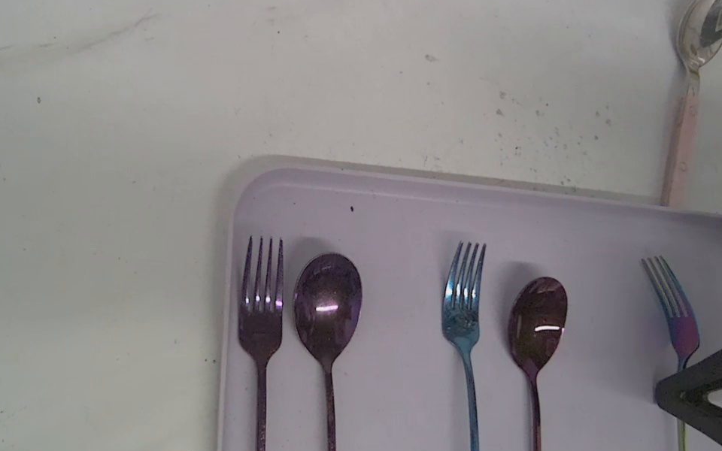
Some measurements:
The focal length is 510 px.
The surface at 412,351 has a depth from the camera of 0.302 m.
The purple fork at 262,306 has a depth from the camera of 0.261 m.
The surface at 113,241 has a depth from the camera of 0.244 m.
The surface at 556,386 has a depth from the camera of 0.340 m.
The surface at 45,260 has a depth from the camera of 0.228 m.
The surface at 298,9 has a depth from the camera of 0.317 m.
